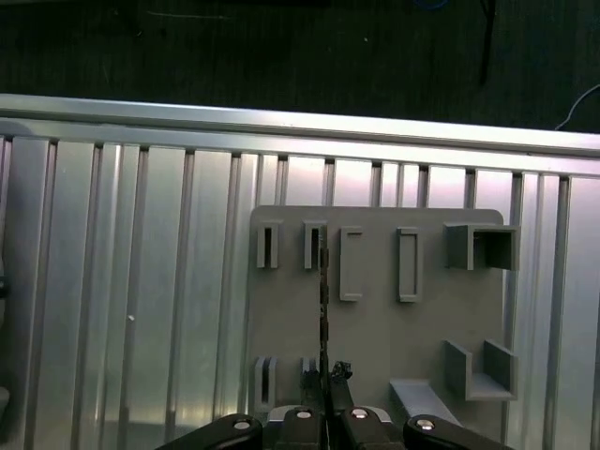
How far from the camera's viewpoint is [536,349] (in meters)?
0.31

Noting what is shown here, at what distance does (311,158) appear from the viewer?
0.31 metres

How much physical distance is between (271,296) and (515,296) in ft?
0.67

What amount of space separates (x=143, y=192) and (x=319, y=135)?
0.16m

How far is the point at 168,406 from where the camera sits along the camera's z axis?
31.1cm

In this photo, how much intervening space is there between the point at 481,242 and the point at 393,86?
92.8 cm

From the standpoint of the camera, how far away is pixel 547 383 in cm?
30.9

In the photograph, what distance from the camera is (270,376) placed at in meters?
0.28

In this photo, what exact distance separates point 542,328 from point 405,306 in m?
0.12

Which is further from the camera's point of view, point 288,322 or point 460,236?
point 288,322

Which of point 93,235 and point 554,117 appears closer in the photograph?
point 93,235

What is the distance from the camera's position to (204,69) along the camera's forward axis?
1.12 meters

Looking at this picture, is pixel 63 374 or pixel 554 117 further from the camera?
pixel 554 117

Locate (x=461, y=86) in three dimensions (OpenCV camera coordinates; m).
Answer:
(0.491, -0.432, 1.112)

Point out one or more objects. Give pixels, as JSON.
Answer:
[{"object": "ram", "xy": [324, 281]}]

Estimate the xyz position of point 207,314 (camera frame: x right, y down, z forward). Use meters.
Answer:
(-0.076, 0.071, 0.310)

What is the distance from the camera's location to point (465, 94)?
111.1cm

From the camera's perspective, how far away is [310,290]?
0.998 ft
